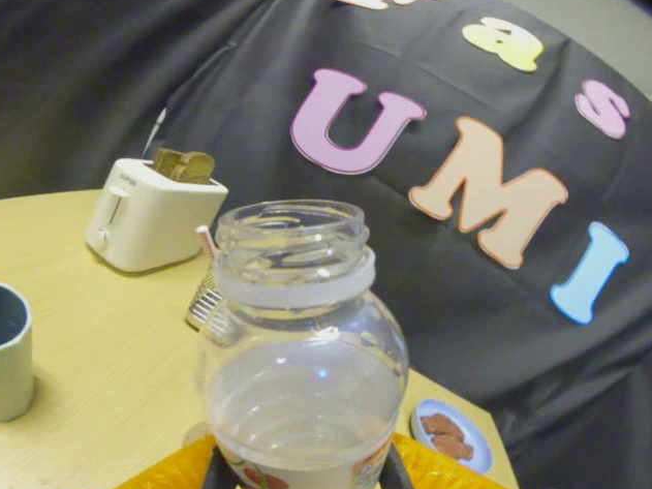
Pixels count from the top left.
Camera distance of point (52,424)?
approximately 17.8 centimeters

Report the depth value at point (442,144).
approximately 79.4 centimeters

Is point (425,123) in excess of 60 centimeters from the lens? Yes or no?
yes

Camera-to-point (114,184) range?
approximately 44.1 centimeters

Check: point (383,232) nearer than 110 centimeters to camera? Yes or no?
yes

